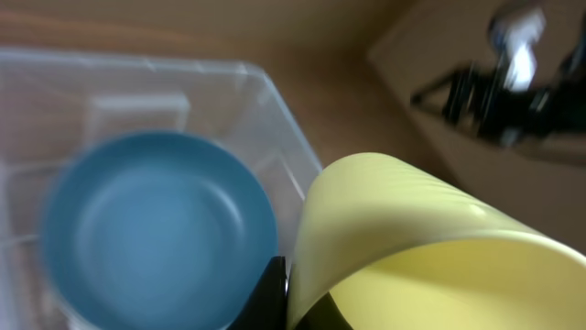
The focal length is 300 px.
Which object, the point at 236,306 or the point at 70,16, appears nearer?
the point at 236,306

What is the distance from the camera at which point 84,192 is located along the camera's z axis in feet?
0.887

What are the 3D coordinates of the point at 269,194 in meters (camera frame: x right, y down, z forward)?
(-0.032, 0.039, 0.401)

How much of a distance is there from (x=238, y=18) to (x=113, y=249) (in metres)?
0.457

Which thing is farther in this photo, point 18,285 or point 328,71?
point 328,71

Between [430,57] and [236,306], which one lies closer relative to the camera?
[236,306]

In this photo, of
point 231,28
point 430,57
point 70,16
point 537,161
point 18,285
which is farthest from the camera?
point 430,57

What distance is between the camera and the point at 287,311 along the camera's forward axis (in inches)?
2.74

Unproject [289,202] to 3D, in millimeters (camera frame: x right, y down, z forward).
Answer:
(-5, 46, 377)

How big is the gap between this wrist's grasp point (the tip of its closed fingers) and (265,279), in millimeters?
20

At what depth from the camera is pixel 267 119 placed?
380mm

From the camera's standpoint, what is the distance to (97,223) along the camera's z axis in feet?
0.902

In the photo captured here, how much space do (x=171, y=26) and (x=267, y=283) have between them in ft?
1.787

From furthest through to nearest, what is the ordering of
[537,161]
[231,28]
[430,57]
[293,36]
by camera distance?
[430,57] > [537,161] > [293,36] > [231,28]

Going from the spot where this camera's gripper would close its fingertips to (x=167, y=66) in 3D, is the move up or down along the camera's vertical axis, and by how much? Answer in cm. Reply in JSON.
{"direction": "up", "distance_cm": 12.9}

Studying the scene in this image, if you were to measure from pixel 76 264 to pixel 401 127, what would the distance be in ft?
2.602

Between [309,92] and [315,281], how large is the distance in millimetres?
643

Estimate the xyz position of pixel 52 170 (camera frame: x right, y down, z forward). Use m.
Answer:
(-0.249, 0.004, 0.303)

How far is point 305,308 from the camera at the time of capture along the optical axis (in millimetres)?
63

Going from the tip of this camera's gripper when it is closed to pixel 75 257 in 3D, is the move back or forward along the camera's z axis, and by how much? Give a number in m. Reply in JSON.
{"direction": "forward", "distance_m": 0.154}

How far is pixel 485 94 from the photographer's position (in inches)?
13.63

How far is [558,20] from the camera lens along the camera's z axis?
26.66 inches

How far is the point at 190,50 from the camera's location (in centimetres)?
53.3

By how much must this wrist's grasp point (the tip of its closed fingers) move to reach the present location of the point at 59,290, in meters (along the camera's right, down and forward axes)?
(-0.171, 0.057, 0.120)

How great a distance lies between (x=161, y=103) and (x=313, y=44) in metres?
0.518

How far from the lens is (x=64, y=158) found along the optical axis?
30.4cm

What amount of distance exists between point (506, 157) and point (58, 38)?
96.8cm
